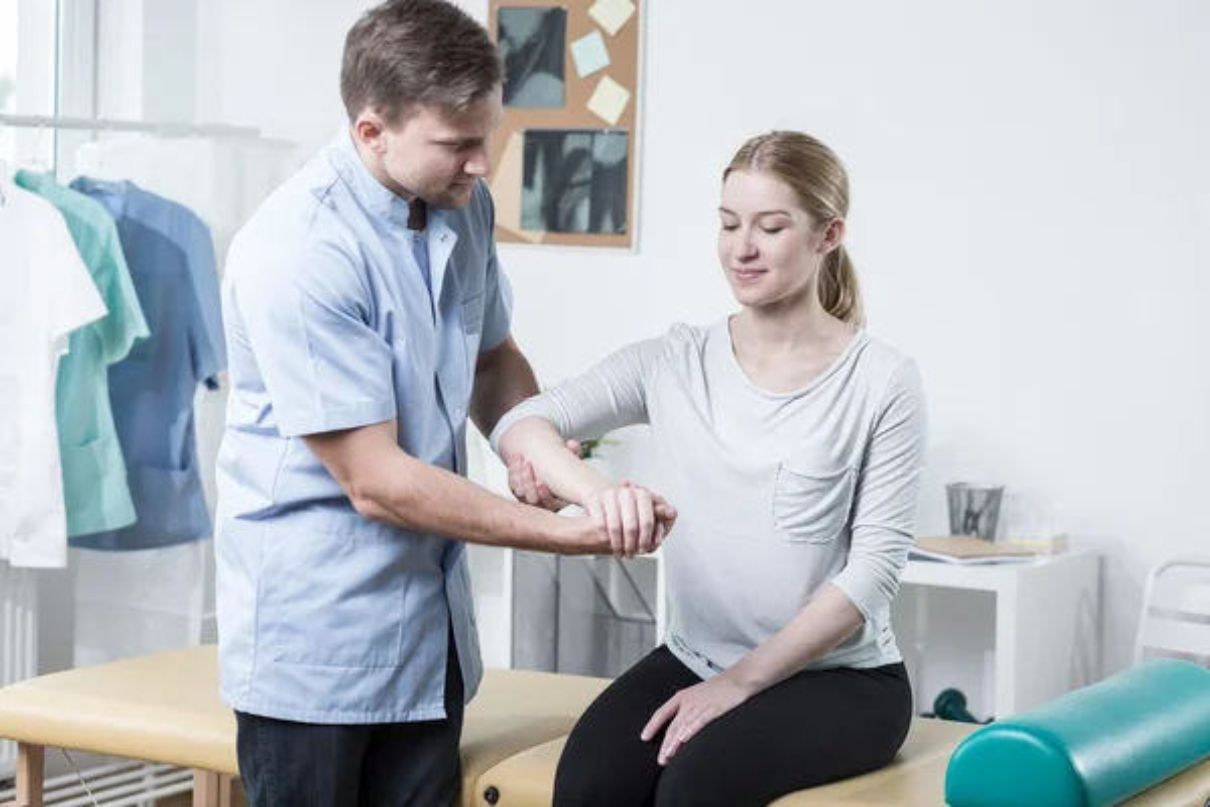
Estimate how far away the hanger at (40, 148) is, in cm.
372.3
